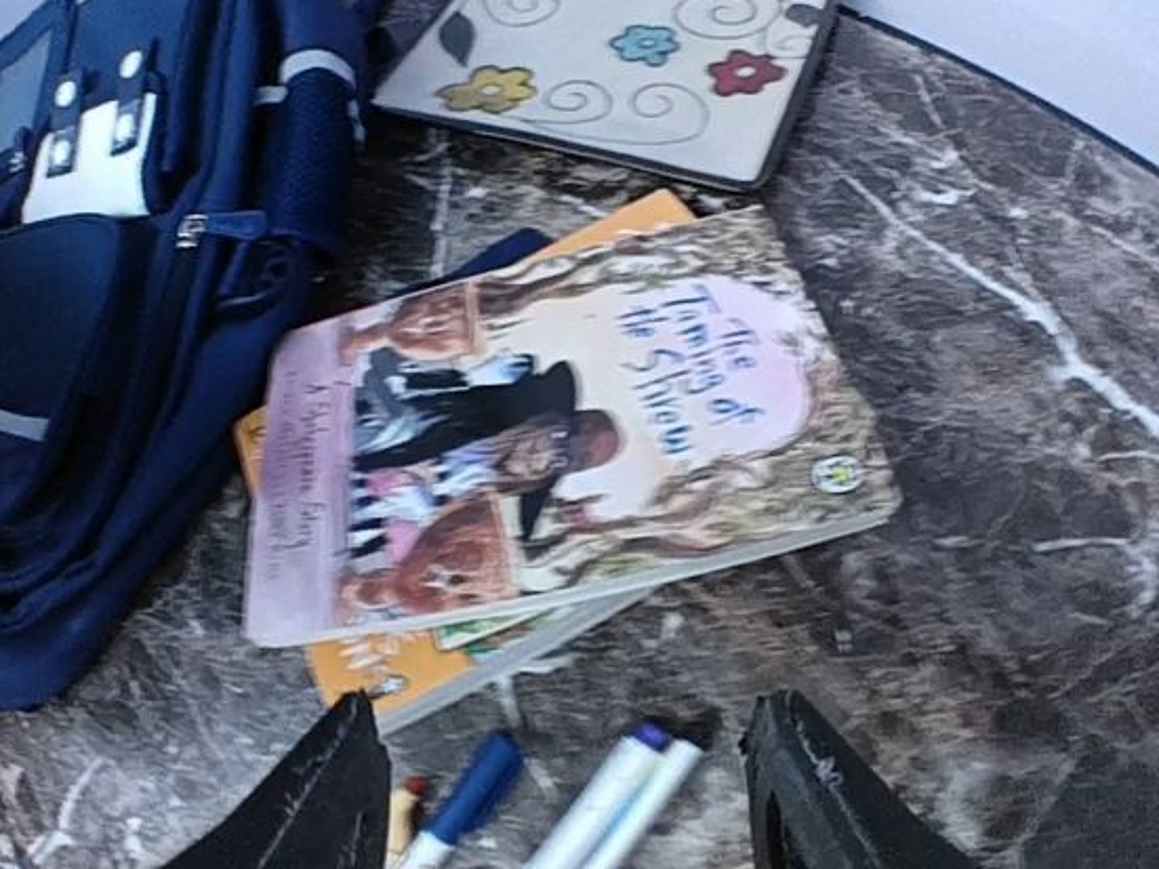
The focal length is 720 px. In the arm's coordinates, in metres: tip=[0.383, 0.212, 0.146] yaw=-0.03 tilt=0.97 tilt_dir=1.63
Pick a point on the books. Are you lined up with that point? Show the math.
Books: pixel (566, 417)
Spot straight below the gripper: (629, 734)
Offset right in the image ≈ -0.014 m
Offset up in the image ≈ 0.097 m
Image right, in the arm's axes = (cos(yaw), sin(yaw)) = (cos(-0.03), sin(-0.03)) = (1.000, -0.030)
Image up, in the arm's axes = (-sin(yaw), cos(yaw)) = (0.030, 1.000)
Move = offset right * image right + offset up * image up = -0.014 * (1.000, -0.030) + 0.097 * (0.030, 1.000) = (-0.011, 0.097) m
Target = tip + move = (0.383, 0.212) + (-0.011, 0.097) = (0.372, 0.309) m
Length of the move = sqrt((-0.011)^2 + 0.097^2) = 0.098 m
Lined up (within 0.02 m)? 0.098 >= 0.02, so no
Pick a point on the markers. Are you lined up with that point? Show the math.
Markers: pixel (600, 802)
Spot straight below the gripper: (629, 734)
Offset right in the image ≈ -0.009 m
Offset up in the image ≈ -0.021 m
Image right, in the arm's axes = (cos(yaw), sin(yaw)) = (cos(-0.03), sin(-0.03)) = (1.000, -0.030)
Image up, in the arm's axes = (-sin(yaw), cos(yaw)) = (0.030, 1.000)
Move = offset right * image right + offset up * image up = -0.009 * (1.000, -0.030) + (-0.021) * (0.030, 1.000) = (-0.010, -0.021) m
Target = tip + move = (0.383, 0.212) + (-0.010, -0.021) = (0.373, 0.191) m
Length of the move = sqrt((-0.010)^2 + (-0.021)^2) = 0.023 m
Lined up (within 0.02 m)? 0.023 >= 0.02, so no
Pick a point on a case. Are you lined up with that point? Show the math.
Case: pixel (619, 38)
Spot straight below the gripper: (629, 734)
Offset right in the image ≈ 0.011 m
Offset up in the image ≈ 0.326 m
Image right, in the arm's axes = (cos(yaw), sin(yaw)) = (cos(-0.03), sin(-0.03)) = (1.000, -0.030)
Image up, in the arm's axes = (-sin(yaw), cos(yaw)) = (0.030, 1.000)
Move = offset right * image right + offset up * image up = 0.011 * (1.000, -0.030) + 0.326 * (0.030, 1.000) = (0.021, 0.326) m
Target = tip + move = (0.383, 0.212) + (0.021, 0.326) = (0.404, 0.538) m
Length of the move = sqrt(0.021^2 + 0.326^2) = 0.327 m
Lined up (within 0.02 m)? 0.327 >= 0.02, so no
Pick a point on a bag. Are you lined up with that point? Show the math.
Bag: pixel (104, 280)
Spot straight below the gripper: (629, 734)
Offset right in the image ≈ -0.201 m
Offset up in the image ≈ 0.155 m
Image right, in the arm's axes = (cos(yaw), sin(yaw)) = (cos(-0.03), sin(-0.03)) = (1.000, -0.030)
Image up, in the arm's axes = (-sin(yaw), cos(yaw)) = (0.030, 1.000)
Move = offset right * image right + offset up * image up = -0.201 * (1.000, -0.030) + 0.155 * (0.030, 1.000) = (-0.196, 0.161) m
Target = tip + move = (0.383, 0.212) + (-0.196, 0.161) = (0.187, 0.373) m
Length of the move = sqrt((-0.196)^2 + 0.161^2) = 0.254 m
Lined up (within 0.02 m)? 0.254 >= 0.02, so no
